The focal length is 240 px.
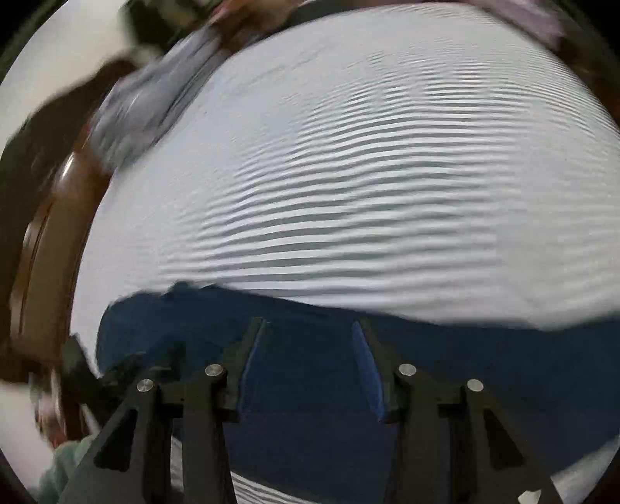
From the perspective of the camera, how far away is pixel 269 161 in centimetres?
32.9

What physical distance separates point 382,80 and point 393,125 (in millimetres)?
137

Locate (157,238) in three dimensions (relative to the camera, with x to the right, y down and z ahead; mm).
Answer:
(-308, -45, 402)

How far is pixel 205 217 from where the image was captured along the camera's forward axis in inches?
13.80

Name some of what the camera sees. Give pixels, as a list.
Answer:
- pants (484, 368)
- green sleeve (58, 469)

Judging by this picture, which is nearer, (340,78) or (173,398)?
(173,398)

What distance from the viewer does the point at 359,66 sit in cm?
34.1

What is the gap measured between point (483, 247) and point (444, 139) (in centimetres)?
14.8

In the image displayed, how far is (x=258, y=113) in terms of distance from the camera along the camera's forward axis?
1.307 ft

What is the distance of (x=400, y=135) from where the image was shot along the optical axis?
0.846 feet

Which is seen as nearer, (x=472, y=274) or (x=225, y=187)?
(x=472, y=274)

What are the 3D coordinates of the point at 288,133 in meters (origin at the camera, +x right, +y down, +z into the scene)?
(-0.035, -0.204, 0.338)

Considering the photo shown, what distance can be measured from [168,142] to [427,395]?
80.8 centimetres

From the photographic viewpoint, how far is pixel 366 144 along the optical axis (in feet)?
0.894

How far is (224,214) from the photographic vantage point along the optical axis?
33.1cm

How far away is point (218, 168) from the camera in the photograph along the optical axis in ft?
1.252

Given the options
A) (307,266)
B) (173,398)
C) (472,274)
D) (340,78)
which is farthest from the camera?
(340,78)

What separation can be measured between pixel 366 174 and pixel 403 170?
44mm
